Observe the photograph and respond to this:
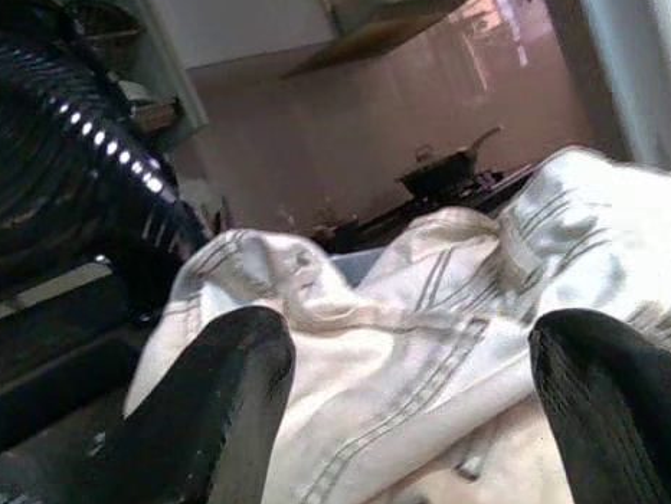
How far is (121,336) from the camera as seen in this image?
570 millimetres

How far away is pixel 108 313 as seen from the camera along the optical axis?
580 mm

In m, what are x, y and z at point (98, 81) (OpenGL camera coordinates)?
(-0.228, 0.164, -0.582)

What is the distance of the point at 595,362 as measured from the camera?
7.9 centimetres

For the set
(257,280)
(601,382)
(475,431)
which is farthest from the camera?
(257,280)

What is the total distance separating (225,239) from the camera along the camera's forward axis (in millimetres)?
298

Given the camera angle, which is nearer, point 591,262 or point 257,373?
point 257,373

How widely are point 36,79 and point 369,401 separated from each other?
0.465 m

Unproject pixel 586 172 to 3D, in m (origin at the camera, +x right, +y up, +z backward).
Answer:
(0.108, 0.034, -0.248)

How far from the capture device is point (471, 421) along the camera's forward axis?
0.190 metres

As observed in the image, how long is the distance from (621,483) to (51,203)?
0.496m

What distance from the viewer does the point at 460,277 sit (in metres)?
0.294

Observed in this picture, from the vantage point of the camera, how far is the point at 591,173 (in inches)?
9.70

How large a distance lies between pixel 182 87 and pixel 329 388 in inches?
43.42

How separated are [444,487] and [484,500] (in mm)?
14

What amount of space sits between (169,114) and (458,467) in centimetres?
114.7

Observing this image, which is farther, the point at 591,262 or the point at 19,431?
the point at 19,431

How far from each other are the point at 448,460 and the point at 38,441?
0.437 meters

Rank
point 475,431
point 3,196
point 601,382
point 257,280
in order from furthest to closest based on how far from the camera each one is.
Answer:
point 3,196
point 257,280
point 475,431
point 601,382

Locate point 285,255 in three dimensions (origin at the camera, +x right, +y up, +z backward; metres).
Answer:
(-0.025, -0.002, -0.296)

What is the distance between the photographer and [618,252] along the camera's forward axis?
0.702 feet

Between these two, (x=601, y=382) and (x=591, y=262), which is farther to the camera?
(x=591, y=262)

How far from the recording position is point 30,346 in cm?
53.9
